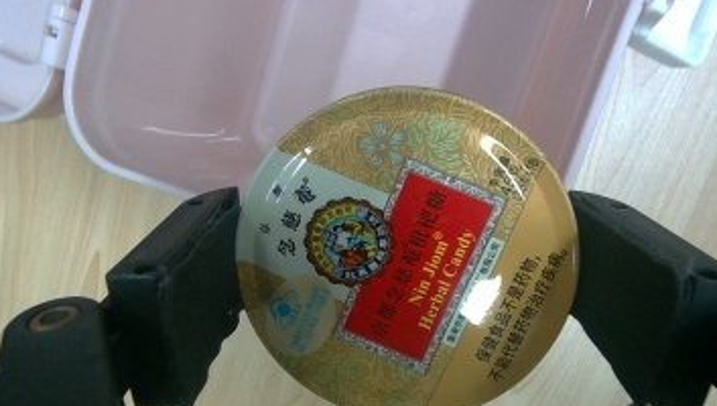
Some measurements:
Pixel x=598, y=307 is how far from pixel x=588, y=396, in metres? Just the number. 0.20
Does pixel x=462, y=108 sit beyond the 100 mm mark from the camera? no
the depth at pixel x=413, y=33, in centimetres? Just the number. 24
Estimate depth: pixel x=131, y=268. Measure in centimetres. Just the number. 7
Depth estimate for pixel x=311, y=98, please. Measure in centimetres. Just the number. 25
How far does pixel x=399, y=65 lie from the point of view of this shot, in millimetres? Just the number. 243
